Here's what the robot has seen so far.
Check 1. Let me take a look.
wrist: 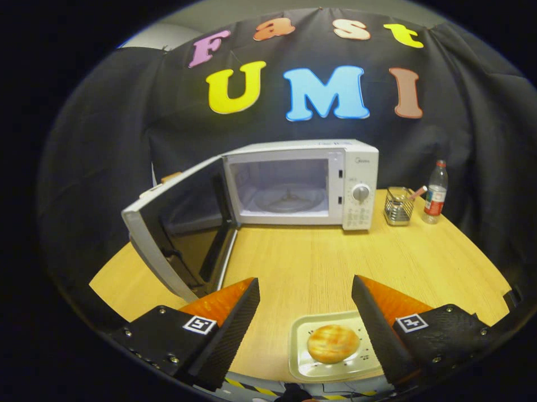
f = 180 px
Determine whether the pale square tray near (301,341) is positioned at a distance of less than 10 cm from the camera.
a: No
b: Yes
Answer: a
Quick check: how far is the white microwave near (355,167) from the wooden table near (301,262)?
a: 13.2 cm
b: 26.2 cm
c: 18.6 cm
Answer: b
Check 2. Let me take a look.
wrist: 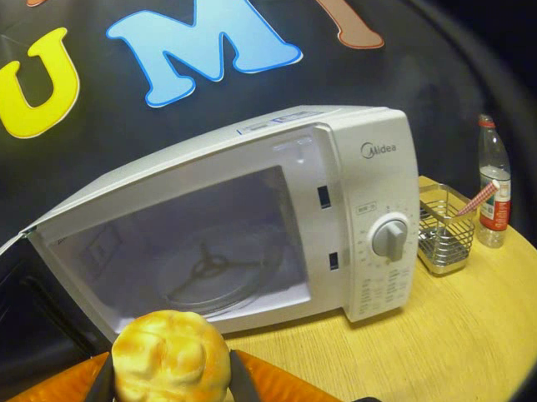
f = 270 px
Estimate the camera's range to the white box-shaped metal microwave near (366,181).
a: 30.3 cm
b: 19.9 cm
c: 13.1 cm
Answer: b
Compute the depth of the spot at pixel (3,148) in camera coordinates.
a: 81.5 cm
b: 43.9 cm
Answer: b
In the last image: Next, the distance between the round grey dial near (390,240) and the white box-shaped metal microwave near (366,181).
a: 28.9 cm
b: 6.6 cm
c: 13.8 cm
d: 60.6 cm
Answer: b
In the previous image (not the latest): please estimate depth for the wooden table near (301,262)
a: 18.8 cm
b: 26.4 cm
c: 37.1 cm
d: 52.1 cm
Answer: c
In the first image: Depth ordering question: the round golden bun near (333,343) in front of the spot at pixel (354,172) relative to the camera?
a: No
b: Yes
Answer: b
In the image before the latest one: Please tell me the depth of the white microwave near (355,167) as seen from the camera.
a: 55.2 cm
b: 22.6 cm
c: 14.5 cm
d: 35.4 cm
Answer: d
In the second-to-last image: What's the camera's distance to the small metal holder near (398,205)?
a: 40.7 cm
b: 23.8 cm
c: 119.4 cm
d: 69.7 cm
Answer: a
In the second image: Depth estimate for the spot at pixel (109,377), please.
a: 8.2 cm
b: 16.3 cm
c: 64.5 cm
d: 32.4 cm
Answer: a
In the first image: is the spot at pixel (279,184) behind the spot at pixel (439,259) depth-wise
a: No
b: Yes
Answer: b
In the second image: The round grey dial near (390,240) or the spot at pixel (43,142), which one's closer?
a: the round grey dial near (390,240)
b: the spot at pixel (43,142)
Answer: a
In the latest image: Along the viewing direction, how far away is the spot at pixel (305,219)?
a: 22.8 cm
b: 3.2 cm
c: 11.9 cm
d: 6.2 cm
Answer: a
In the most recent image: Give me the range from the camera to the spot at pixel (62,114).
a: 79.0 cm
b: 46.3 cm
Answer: b
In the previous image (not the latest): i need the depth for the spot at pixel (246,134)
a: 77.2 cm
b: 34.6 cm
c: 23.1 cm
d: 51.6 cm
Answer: a
